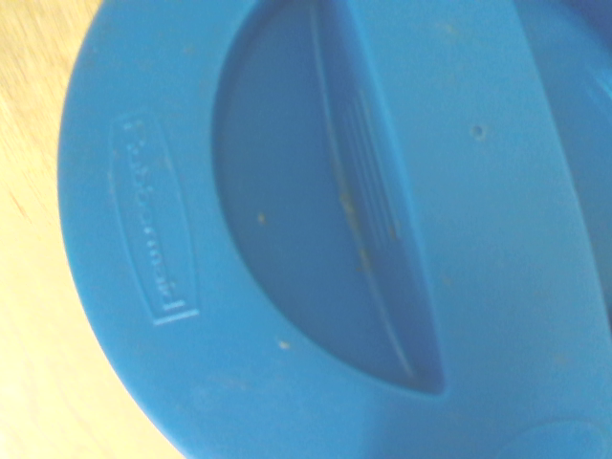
Estimate the distance between the camera and the spot at pixel (7, 33). Give it in centimetres. about 27.6 centimetres
Estimate the distance between the camera and the spot at pixel (50, 284). Give it in centimetres. about 36.4 centimetres
Estimate the distance between the camera and the spot at pixel (27, 69). Give it in centimetres. about 28.8 centimetres
Estimate the distance between the camera and the spot at pixel (11, 163). Give it in centimetres. about 31.3 centimetres
Estimate the distance between the camera and the spot at pixel (74, 398). Give it in centimetres. about 41.9 centimetres
Estimate the distance between the camera and the spot at pixel (33, 18). Give it in centimetres. about 27.6 centimetres
Please compute the straight-line distance between the spot at pixel (50, 284) and the spot at pixel (27, 69). Give it in centimetres. about 13.9 centimetres
Quick one: depth of the spot at pixel (48, 375) in centimetres? about 40.2 centimetres
